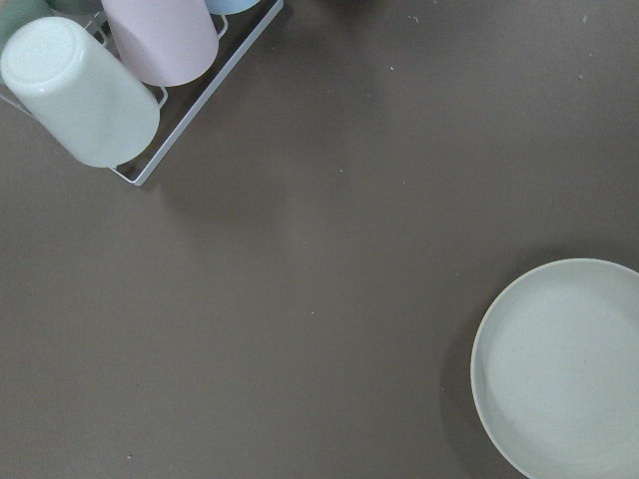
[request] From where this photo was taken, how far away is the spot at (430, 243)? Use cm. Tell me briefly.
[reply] The distance between the lens and the spot at (430, 243) is 42.7 cm.
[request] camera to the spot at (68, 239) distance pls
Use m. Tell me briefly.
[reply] The estimated depth of the spot at (68, 239) from the camera is 0.423 m.
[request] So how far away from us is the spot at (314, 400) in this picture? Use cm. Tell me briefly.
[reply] Seen from the camera, the spot at (314, 400) lies at a depth of 41.3 cm.
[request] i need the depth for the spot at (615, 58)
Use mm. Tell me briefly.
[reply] The spot at (615, 58) appears at a camera distance of 445 mm.
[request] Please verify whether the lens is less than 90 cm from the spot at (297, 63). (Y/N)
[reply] Y
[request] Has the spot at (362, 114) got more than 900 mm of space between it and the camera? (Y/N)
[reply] N
